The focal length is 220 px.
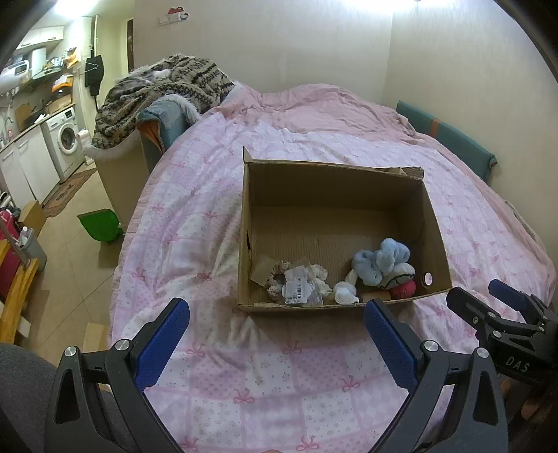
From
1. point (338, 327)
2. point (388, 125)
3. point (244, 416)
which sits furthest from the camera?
point (388, 125)

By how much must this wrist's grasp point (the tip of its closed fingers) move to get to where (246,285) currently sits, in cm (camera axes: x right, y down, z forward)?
(-3.6, 2.3, 11.9)

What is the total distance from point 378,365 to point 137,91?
1.110m

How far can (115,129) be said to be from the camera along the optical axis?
530mm

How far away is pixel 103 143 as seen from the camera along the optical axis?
56.3 centimetres

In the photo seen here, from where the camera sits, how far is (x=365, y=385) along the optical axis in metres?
0.207

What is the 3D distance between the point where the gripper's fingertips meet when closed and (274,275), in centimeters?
18.3

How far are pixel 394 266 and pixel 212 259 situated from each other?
286 millimetres

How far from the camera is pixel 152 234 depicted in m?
0.334

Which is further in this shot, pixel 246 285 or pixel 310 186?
pixel 310 186

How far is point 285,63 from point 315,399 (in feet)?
6.051

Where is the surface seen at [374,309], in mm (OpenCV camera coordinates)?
(50, 38, 98)

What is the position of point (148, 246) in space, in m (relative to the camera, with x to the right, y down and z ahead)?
(-0.221, 0.017, 0.323)

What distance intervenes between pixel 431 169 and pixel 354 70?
1.265 meters

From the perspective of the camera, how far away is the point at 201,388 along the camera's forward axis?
19.9 cm

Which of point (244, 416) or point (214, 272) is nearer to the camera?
point (244, 416)

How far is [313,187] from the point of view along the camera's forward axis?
319mm

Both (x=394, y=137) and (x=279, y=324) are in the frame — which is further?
(x=394, y=137)

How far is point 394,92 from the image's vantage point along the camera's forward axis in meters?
1.343

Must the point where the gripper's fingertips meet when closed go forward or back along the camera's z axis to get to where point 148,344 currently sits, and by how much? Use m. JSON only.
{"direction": "back", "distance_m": 0.064}

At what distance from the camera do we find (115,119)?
541mm

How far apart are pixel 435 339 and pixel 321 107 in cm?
141.4

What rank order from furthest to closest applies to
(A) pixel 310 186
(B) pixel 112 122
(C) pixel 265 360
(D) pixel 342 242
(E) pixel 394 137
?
(E) pixel 394 137 > (B) pixel 112 122 > (D) pixel 342 242 > (A) pixel 310 186 > (C) pixel 265 360

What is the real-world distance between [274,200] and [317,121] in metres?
0.923

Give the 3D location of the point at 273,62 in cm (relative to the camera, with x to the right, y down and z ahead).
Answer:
(-2.2, -131.8, 122.9)

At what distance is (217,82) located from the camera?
75.3 cm

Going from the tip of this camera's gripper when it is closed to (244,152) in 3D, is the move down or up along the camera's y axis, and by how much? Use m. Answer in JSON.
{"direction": "up", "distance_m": 0.155}
